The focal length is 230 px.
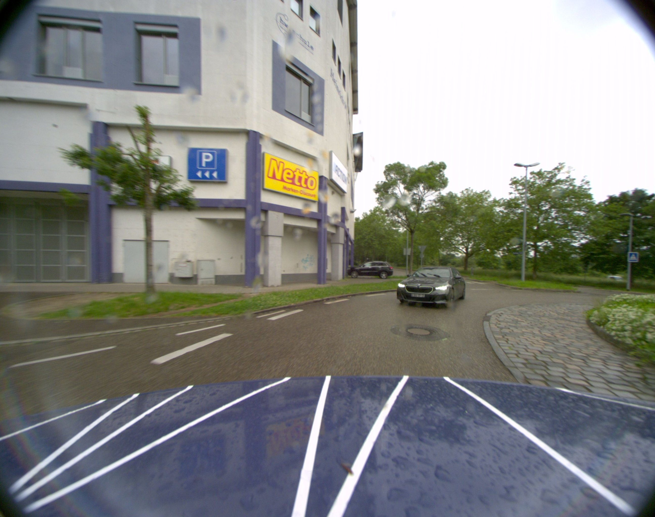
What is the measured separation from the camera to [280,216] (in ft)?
40.8

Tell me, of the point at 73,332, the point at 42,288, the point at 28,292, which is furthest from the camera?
the point at 42,288

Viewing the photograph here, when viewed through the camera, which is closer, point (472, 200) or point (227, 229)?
point (227, 229)

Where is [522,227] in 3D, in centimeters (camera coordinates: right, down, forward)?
(2000, -350, 2379)

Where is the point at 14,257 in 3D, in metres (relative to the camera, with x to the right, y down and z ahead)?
(-16.78, -0.17, 12.28)

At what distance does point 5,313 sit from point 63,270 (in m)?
8.72

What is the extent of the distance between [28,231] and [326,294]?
53.9ft

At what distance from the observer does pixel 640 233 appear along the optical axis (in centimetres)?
2213

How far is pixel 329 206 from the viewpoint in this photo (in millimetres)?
16740

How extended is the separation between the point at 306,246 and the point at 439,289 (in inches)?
430

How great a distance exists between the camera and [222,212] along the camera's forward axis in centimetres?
1146

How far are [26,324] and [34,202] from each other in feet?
38.0

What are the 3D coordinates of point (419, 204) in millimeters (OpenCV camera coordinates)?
(6373, -3957, 16147)

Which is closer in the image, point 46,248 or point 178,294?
point 178,294

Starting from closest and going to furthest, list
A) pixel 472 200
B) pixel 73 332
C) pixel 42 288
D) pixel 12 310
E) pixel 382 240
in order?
pixel 73 332 < pixel 12 310 < pixel 42 288 < pixel 472 200 < pixel 382 240

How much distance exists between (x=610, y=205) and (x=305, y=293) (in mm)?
34051

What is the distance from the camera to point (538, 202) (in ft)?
79.3

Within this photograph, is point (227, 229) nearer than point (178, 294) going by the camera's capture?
No

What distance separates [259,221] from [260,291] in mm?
3503

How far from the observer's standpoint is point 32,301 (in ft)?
24.7

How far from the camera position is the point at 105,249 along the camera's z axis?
10.9 metres

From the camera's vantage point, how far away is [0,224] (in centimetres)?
1215

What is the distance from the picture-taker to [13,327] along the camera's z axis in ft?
17.8
